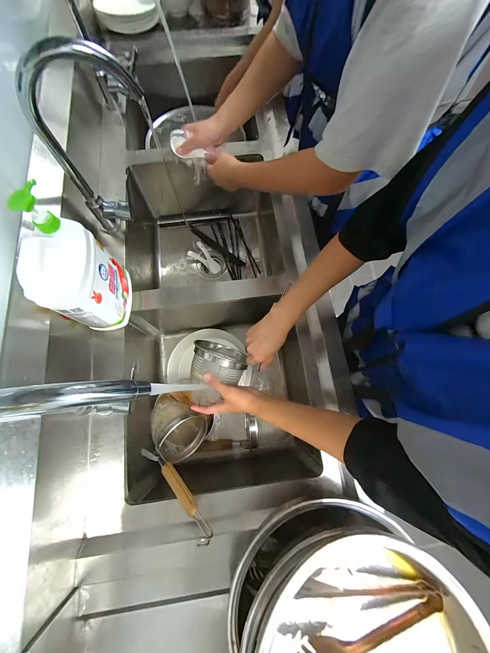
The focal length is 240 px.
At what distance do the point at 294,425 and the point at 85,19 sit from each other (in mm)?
1248

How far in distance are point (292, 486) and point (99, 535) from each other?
0.368 meters

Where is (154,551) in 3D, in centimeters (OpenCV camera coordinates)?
(-16.0, 39.8, 42.3)

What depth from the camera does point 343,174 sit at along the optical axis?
0.386 metres

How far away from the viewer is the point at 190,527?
44.3cm

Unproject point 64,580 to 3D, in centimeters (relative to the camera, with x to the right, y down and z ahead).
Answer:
(-29.1, 41.0, 38.6)

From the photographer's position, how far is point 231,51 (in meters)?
0.818

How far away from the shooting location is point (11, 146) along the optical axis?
2.452 feet

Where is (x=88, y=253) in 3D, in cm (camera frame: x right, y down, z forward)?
(-26.8, -12.5, 41.0)

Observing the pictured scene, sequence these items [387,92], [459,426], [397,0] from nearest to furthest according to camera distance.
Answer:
[459,426]
[397,0]
[387,92]

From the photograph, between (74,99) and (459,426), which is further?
(74,99)

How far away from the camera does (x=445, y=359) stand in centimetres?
20.2

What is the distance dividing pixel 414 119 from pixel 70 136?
3.255ft

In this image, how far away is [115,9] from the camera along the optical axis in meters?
0.777

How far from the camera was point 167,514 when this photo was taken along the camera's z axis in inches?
17.96

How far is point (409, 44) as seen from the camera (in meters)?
0.254

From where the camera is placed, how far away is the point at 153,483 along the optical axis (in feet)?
1.822

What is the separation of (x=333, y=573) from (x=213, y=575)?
211 millimetres

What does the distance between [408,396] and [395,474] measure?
0.354 feet

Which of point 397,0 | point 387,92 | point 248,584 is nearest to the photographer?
point 397,0

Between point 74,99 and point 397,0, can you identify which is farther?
point 74,99

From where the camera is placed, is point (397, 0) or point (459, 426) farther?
point (397, 0)

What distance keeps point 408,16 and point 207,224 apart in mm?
735
